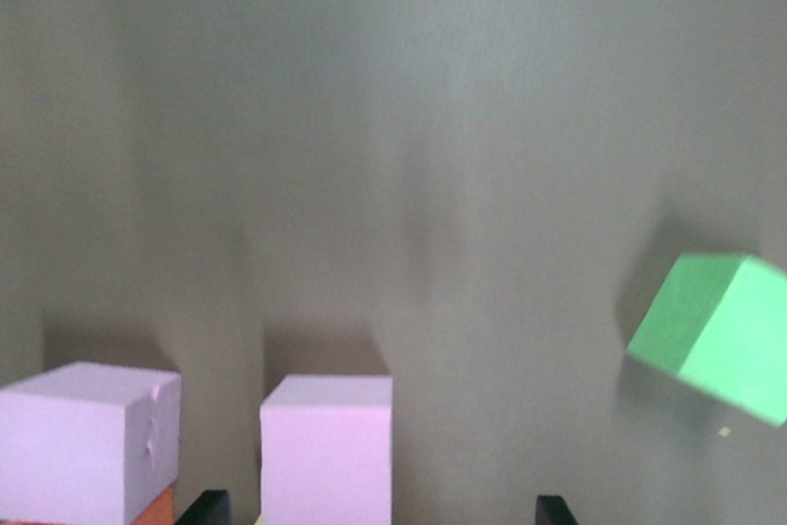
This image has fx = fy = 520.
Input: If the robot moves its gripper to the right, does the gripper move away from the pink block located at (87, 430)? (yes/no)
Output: Yes.
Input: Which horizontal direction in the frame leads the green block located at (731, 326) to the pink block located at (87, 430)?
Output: Left.
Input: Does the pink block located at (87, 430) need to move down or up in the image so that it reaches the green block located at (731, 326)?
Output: Up.
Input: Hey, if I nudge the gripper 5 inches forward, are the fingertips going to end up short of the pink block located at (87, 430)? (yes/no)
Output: No.
